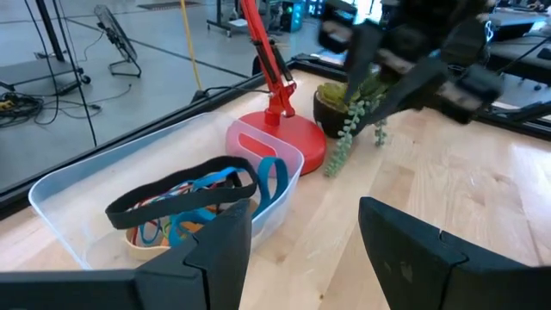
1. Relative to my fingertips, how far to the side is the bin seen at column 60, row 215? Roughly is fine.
left 236 mm
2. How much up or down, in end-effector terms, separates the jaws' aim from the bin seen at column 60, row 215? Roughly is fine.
down 98 mm
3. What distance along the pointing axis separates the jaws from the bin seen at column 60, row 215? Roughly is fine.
approx. 151 mm
